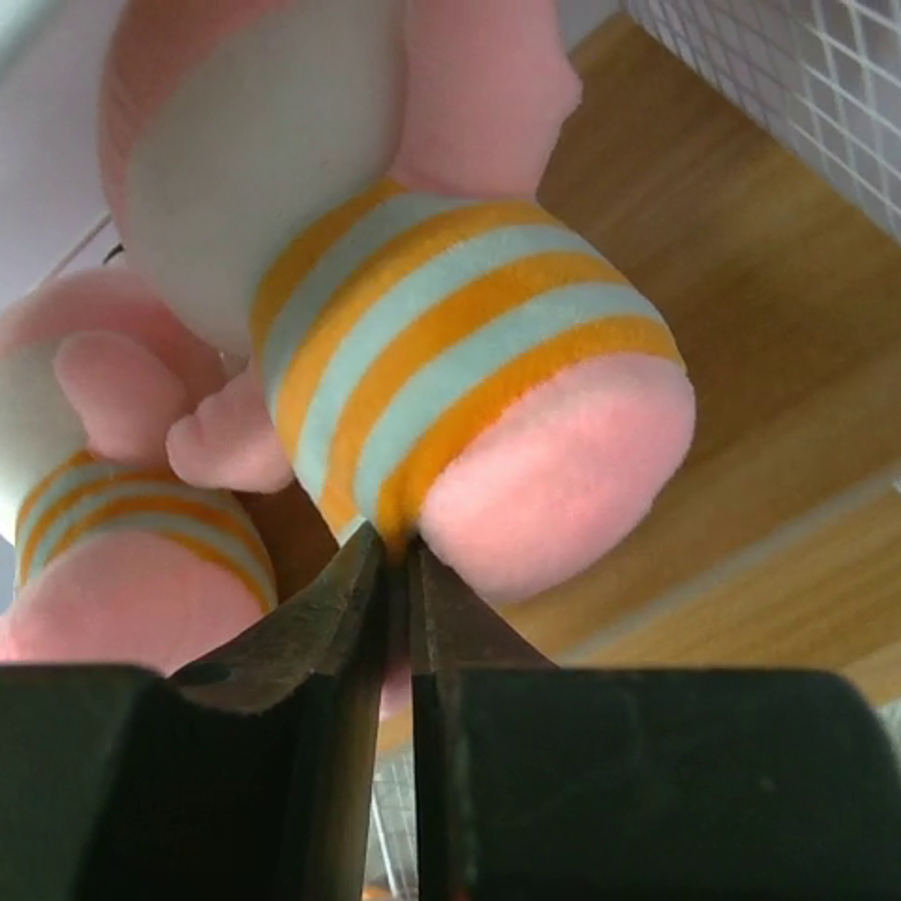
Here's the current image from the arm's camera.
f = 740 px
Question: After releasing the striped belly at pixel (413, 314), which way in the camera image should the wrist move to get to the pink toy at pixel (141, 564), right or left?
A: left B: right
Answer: A

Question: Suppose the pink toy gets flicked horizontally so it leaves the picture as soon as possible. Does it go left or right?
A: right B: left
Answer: B

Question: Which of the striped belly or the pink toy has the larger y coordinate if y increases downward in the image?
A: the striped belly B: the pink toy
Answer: B

